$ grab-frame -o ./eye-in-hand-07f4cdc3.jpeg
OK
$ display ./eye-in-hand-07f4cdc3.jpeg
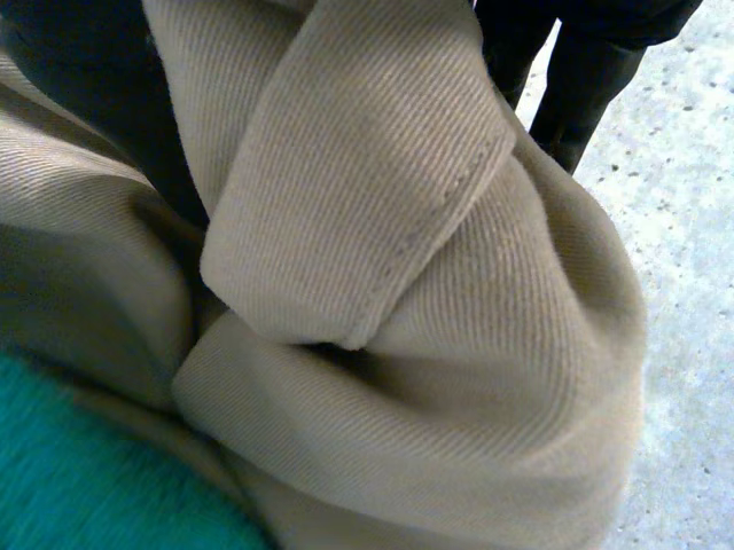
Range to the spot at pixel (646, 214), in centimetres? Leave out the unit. 46.7
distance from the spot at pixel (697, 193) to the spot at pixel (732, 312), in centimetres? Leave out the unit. 12.6
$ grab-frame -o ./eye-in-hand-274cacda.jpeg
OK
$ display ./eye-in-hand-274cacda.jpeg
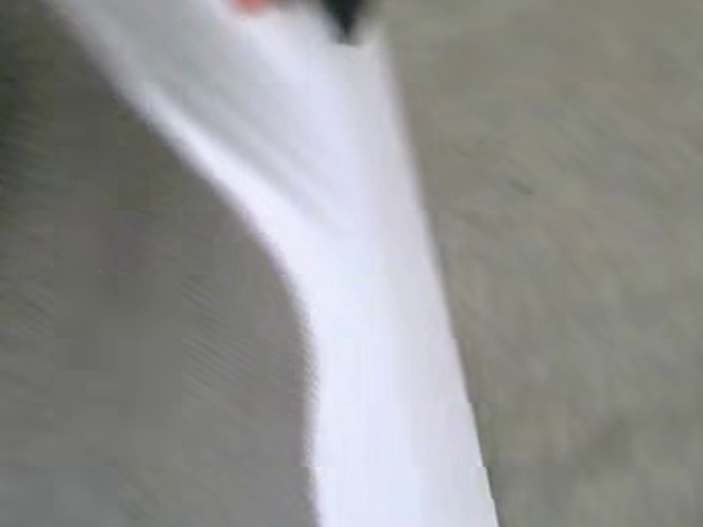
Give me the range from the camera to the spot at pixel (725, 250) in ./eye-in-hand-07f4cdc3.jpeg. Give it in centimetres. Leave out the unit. 45.5
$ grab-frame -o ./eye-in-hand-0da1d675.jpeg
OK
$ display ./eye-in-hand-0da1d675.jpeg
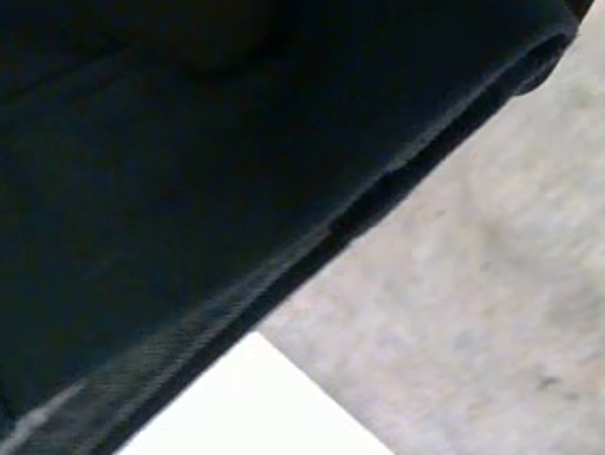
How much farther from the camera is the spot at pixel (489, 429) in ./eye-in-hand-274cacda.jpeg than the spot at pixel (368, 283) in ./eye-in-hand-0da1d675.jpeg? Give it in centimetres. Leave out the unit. 13.9
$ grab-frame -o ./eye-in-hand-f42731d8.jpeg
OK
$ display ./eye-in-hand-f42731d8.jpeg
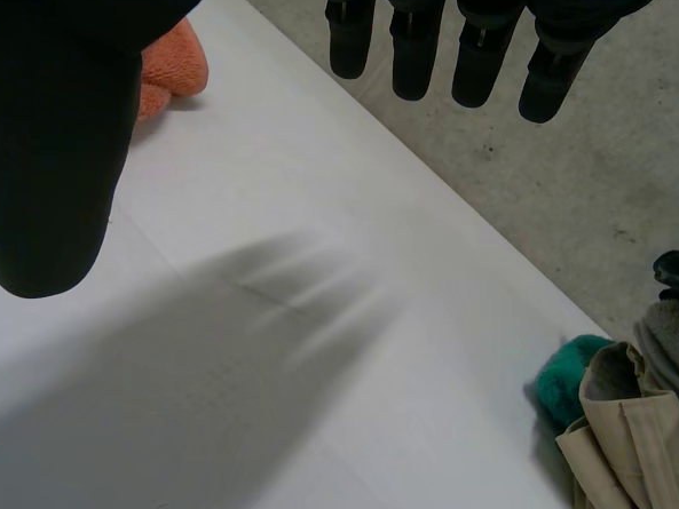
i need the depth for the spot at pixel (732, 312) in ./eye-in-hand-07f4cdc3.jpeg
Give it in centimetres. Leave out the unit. 44.3
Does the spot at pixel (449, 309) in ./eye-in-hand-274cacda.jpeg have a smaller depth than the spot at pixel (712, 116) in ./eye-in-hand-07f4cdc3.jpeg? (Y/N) N
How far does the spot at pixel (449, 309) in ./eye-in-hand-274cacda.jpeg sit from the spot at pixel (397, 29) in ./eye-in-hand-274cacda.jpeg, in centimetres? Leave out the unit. 33.5
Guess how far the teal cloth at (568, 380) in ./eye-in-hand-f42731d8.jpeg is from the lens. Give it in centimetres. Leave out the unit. 30.6
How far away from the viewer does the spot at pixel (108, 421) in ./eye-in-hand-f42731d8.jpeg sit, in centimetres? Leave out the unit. 14.1
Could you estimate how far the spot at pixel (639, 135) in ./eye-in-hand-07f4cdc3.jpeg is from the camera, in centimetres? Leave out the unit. 48.4
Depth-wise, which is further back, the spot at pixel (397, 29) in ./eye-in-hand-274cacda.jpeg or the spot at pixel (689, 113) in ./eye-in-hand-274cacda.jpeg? spot at pixel (397, 29) in ./eye-in-hand-274cacda.jpeg
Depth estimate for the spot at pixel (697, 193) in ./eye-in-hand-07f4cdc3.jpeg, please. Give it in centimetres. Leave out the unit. 46.8
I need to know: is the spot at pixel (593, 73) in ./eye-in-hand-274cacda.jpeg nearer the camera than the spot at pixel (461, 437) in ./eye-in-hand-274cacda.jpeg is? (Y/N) N
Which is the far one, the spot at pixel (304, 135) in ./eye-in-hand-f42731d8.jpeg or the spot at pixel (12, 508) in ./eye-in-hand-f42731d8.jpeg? spot at pixel (304, 135) in ./eye-in-hand-f42731d8.jpeg
